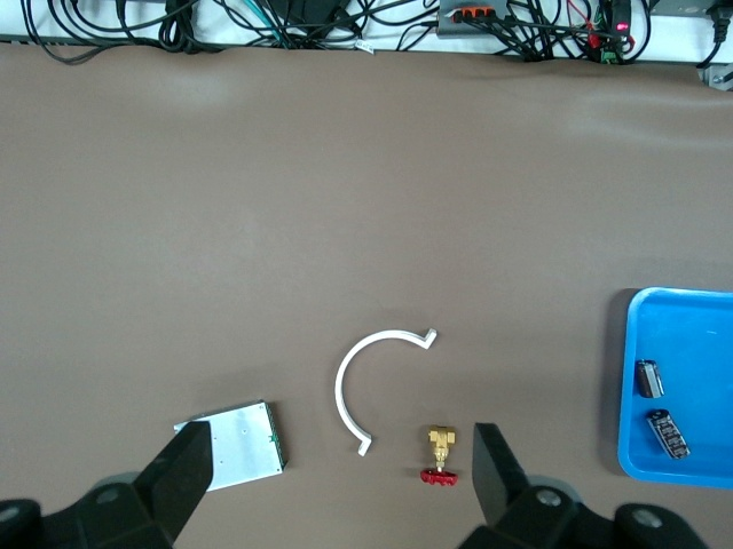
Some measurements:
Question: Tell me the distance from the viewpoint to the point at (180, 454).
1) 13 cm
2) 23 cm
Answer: 1

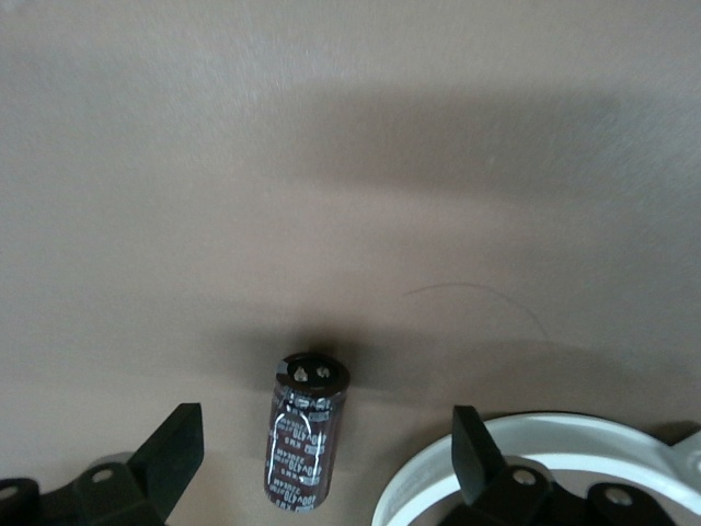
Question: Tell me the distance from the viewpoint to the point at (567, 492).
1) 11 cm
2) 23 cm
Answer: 1

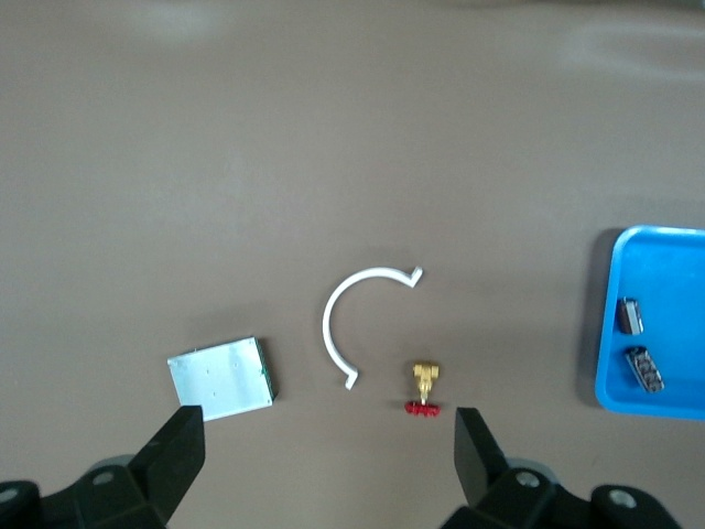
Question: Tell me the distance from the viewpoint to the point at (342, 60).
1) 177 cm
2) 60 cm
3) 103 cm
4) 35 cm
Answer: 2

